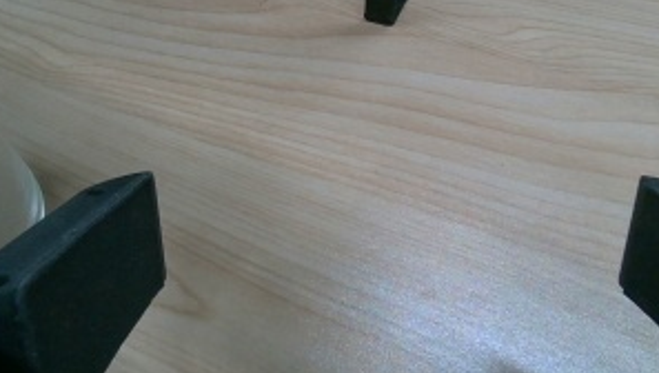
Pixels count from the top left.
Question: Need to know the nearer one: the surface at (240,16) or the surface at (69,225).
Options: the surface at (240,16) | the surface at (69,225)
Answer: the surface at (69,225)

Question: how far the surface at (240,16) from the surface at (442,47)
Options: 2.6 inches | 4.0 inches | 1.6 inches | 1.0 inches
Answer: 2.6 inches

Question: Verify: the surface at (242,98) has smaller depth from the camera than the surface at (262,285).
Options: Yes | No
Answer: No

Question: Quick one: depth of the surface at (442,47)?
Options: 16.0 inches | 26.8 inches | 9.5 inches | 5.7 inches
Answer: 5.7 inches

